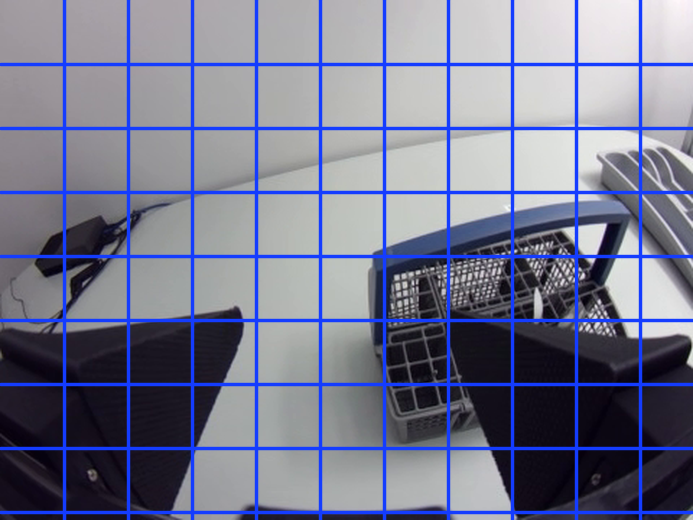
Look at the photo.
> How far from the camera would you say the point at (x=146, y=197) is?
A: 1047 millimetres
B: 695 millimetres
B
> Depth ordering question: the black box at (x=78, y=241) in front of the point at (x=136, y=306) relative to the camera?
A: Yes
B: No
B
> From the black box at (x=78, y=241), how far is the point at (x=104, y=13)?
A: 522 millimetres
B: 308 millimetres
A
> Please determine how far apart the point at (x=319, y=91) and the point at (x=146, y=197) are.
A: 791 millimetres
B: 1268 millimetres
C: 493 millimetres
C
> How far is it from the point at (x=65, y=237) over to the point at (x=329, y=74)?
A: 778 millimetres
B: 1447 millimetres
A
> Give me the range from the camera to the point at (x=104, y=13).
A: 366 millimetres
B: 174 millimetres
A
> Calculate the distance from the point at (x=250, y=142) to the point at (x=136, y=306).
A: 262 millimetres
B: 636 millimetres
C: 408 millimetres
C
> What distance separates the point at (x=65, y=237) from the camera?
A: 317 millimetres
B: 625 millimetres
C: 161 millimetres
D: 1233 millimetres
B
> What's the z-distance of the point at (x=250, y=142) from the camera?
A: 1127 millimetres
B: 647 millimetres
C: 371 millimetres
B
